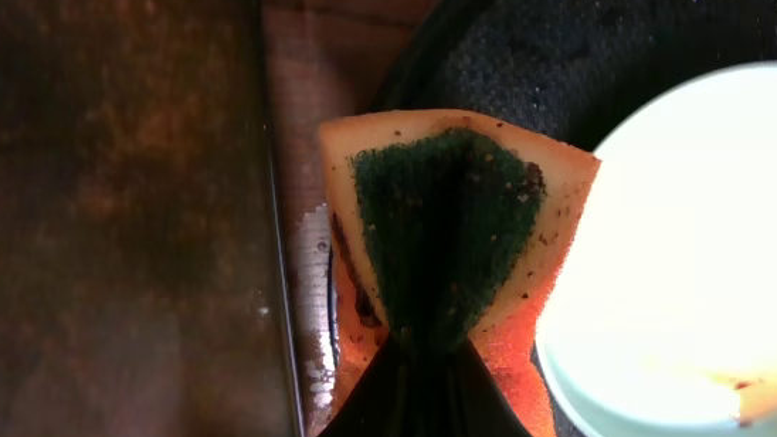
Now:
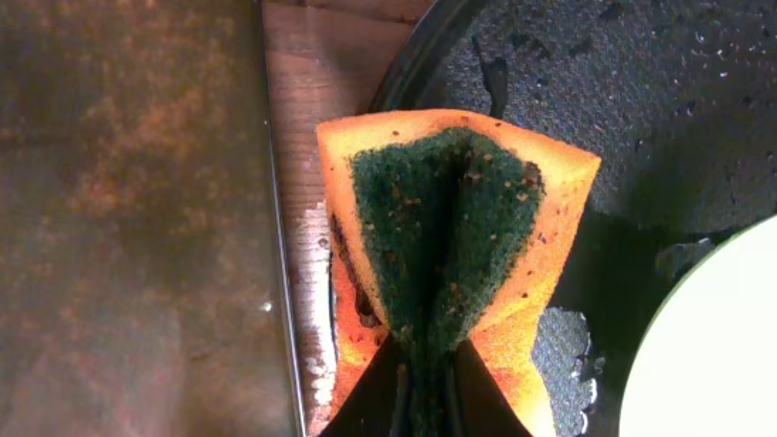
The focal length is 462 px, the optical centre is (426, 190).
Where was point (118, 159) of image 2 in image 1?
[117, 163]
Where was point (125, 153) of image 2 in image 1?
[124, 158]
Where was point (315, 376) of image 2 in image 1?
[314, 380]
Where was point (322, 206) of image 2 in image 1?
[321, 209]
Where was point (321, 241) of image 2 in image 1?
[320, 245]
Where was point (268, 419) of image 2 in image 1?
[267, 423]
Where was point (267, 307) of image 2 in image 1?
[265, 312]
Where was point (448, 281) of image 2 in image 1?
moved
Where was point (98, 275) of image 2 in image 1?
[97, 280]
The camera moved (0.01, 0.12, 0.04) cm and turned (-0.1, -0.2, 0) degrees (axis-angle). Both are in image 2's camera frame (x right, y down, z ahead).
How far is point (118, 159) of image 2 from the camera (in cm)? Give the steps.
In image 1: (117, 163)
Lens distortion: small
With the camera's turn undone = (117, 163) rotated by (0.1, 0.2, 0) degrees = (119, 162)
Disparity in y = 162 - 159 = 3 px, too small to triangulate
Depth by eye ≈ 17.5 cm
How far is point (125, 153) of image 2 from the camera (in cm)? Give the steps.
In image 1: (124, 158)
Lens distortion: small
With the camera's turn undone = (124, 158) rotated by (0.1, 0.2, 0) degrees = (126, 157)
Disparity in y = 157 - 153 = 4 px, too small to triangulate
Depth by eye ≈ 17.5 cm
